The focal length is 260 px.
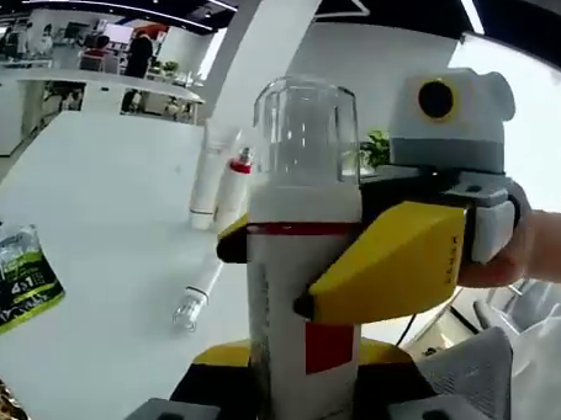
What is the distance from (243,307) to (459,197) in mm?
295

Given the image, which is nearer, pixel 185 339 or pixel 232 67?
pixel 185 339

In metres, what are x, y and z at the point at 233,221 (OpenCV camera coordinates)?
(-0.081, 0.019, 0.445)

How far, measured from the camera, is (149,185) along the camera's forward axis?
49.6cm

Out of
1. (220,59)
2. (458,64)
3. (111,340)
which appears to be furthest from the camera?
(220,59)

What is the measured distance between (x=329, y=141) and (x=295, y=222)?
0.078ft

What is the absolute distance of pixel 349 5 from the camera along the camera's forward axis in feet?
8.64

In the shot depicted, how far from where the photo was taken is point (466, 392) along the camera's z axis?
0.14 m

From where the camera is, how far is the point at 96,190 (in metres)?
0.40

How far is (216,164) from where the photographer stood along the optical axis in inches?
15.40

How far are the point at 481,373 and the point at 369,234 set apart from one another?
0.23 metres

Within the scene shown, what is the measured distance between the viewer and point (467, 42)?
1.92 metres

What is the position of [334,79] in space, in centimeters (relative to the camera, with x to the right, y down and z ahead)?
(70.9, -178.1, 317.1)

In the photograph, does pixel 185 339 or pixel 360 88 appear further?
pixel 360 88

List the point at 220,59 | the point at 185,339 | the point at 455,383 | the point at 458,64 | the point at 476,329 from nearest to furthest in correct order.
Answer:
1. the point at 455,383
2. the point at 185,339
3. the point at 476,329
4. the point at 458,64
5. the point at 220,59

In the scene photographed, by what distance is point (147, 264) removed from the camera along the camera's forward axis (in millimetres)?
312

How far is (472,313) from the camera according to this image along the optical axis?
178.9cm

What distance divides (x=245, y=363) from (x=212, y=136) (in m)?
0.35

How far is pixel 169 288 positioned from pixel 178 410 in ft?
0.87

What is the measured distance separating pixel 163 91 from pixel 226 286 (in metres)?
2.46

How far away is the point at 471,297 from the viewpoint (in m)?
1.83

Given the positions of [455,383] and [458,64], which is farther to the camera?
[458,64]

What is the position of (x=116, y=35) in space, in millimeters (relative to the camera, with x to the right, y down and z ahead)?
(-3082, -3231, 3266)
